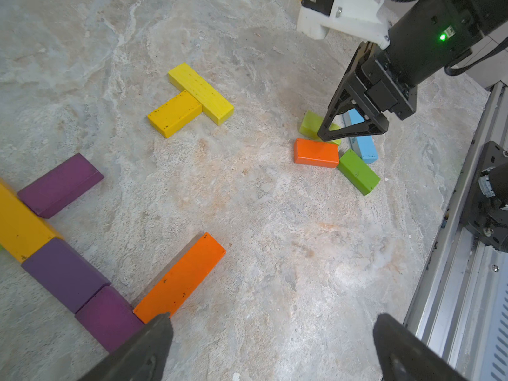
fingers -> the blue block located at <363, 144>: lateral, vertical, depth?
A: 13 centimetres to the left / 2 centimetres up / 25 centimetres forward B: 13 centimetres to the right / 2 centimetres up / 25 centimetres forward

B

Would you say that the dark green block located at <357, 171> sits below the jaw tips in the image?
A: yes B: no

B

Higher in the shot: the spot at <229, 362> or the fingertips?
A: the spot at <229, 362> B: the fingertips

B

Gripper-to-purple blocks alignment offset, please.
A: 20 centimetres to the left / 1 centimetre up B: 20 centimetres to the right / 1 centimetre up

A

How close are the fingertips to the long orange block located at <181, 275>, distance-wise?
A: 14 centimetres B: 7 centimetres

A

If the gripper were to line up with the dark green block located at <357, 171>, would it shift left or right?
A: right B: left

A

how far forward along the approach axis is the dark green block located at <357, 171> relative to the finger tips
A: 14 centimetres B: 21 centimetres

B

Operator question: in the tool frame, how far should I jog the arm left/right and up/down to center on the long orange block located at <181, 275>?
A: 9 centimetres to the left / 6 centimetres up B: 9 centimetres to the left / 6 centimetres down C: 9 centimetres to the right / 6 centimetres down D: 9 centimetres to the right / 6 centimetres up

B

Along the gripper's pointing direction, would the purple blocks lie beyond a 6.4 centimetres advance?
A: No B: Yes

B

